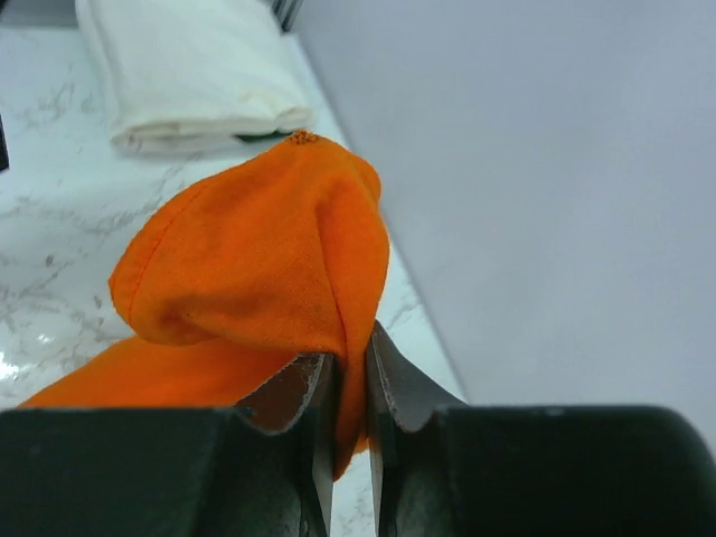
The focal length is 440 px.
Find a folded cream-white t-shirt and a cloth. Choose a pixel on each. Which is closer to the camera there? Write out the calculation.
Folded cream-white t-shirt: pixel (190, 73), depth: about 51.0 cm
Cloth: pixel (257, 257), depth: about 12.8 cm
Depths: 12.8 < 51.0
Closer: cloth
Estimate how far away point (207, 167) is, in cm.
56.3
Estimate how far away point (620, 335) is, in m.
0.43
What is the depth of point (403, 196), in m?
0.63
